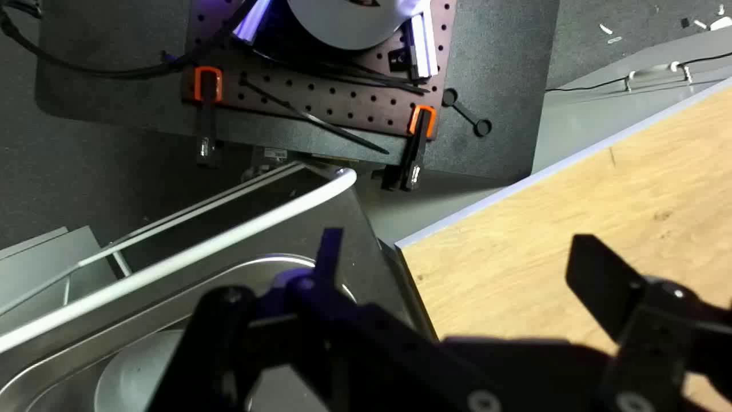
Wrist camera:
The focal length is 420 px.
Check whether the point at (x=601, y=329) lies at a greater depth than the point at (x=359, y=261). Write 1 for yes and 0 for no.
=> 1
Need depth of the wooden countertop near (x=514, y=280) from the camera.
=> That's 52 cm.
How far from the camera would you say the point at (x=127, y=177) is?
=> Roughly 123 cm from the viewpoint.
